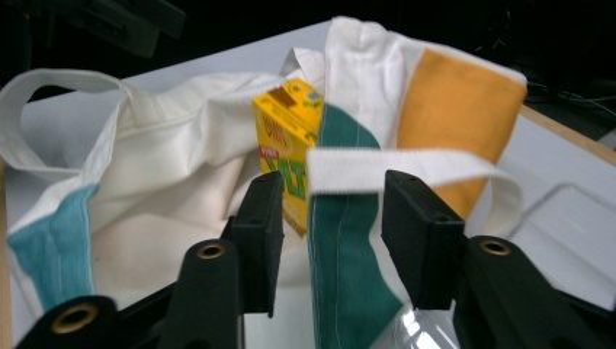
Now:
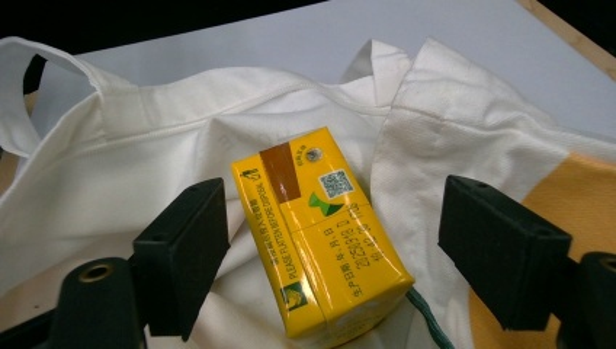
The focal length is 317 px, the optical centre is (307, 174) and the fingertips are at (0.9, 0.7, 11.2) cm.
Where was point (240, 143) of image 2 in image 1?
[228, 117]
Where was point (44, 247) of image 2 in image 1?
[101, 207]
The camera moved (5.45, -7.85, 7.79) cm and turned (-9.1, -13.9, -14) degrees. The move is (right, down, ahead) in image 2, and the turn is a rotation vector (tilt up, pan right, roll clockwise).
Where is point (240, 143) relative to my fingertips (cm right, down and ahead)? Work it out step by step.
Same point in image 1: (228, 117)
Lens distortion: small
Corrected for the turn = (228, 117) rotated by (9.1, 13.9, 14) degrees = (327, 57)
Disparity in x = 327 - 240 = 87 px
Pixels from centre = 327 - 307 = 20 px
Depth = (focal length × move right - pixels from centre × move ahead) / disparity = (317 × 5.45 - 20 × 7.79) / 87 = (1727.65 - 155.8) / 87 = 1571.85 / 87 = 18.1 cm
Right of the camera = (x - centre x) × depth / focal length = (240 - 307) × 18.1 / 317 = -3.8 cm
Down from the camera = (y - centre y) × depth / focal length = (143 - 174) × 18.1 / 317 = -1.8 cm
Offset = (right, down, depth) - fingertips = (-3.8, -1.8, 18.1) - (0.9, 0.7, 11.2) = (-4.7, -2.5, 6.9) cm
If I closed now, would that point be between the fingertips? no
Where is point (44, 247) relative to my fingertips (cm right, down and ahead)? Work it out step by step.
Same point in image 1: (101, 207)
Lens distortion: small
Corrected for the turn = (101, 207) rotated by (9.1, 13.9, 14) degrees = (200, 119)
Disparity in x = 200 - 44 = 156 px
Pixels from centre = 200 - 307 = -107 px
Depth = (focal length × move right - pixels from centre × move ahead) / disparity = (317 × 5.45 - (-107) × 7.79) / 156 = (1727.65 - (-833.53)) / 156 = 2561.18 / 156 = 16.4 cm
Right of the camera ≈ -13.8 cm
Down from the camera ≈ 3.9 cm
Offset = (right, down, depth) - fingertips = (-13.8, 3.9, 16.4) - (0.9, 0.7, 11.2) = (-14.7, 3.2, 5.2) cm
If I closed now, would that point be between the fingertips? no
